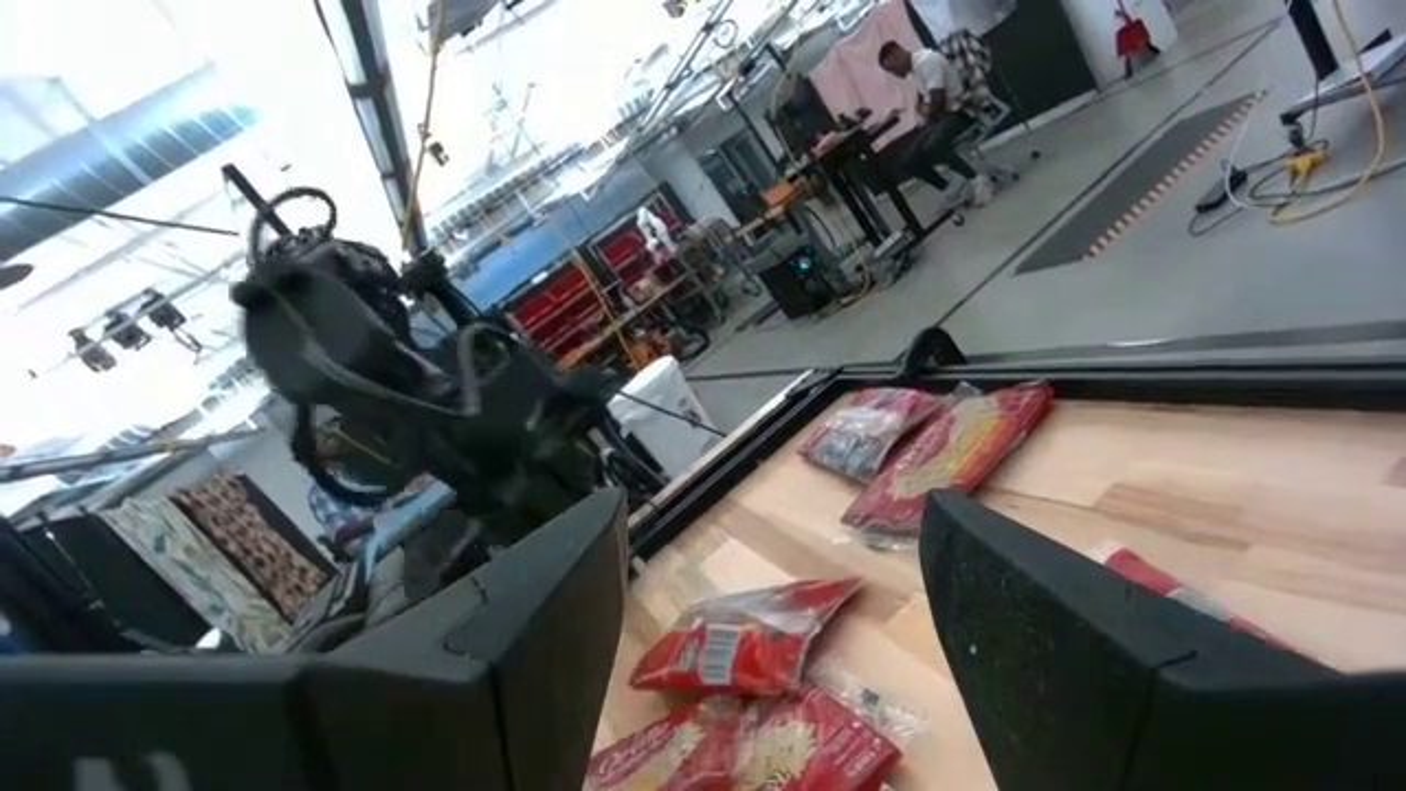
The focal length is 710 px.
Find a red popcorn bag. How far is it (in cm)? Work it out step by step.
Position in the image: (950, 460)
Opposite edges: (868, 541), (1023, 385)
Size in the image = sqrt((1023 - 868)^2 + (541 - 385)^2) = 220 px
Real size ≈ 17.9 cm
Distance from the camera = focal length * real size / size in the image = 710 * 17.9 / 220 = 57.8 cm
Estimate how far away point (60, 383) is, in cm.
425.2
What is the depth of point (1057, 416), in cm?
53.0
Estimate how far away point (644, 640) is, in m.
0.641
